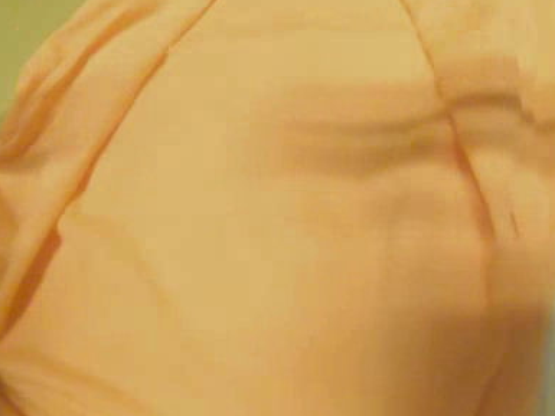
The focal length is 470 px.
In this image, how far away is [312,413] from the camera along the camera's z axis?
0.124 m

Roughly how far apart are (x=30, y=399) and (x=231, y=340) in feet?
0.324

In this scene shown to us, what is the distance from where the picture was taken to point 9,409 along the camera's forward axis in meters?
0.167

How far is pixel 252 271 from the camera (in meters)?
0.146

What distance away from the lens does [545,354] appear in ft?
0.378

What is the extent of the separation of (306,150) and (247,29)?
0.079m

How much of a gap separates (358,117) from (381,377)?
3.77 inches

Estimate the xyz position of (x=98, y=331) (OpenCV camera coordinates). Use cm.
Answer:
(-6.6, 4.4, 15.9)

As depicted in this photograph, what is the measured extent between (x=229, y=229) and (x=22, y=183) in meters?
0.117

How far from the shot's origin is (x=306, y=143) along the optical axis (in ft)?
0.523

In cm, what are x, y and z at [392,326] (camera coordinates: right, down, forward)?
(3.2, 3.7, 12.6)

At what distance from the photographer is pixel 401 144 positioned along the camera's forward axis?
14.9cm

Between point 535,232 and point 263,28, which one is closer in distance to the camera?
point 535,232

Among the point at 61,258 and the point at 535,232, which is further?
the point at 61,258

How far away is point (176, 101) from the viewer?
0.185m

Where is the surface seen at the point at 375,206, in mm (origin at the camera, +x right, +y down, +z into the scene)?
(29, -1, 143)

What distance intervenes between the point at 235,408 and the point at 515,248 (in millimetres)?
100

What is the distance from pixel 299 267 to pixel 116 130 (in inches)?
4.24

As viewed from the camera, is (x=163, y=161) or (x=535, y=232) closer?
(x=535, y=232)

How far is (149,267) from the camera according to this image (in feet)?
0.524

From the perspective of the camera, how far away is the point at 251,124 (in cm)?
16.9
